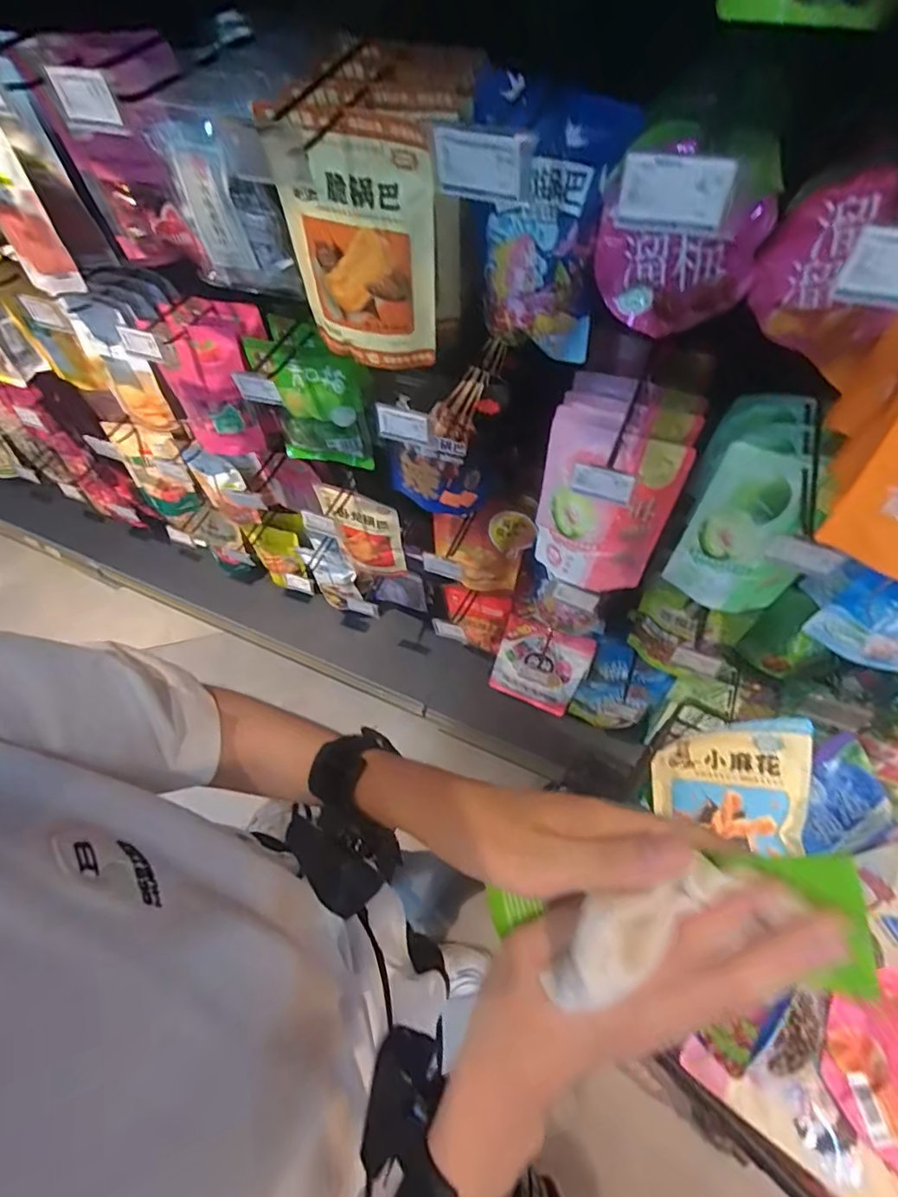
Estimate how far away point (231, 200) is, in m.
0.66
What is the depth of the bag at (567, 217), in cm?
57.4
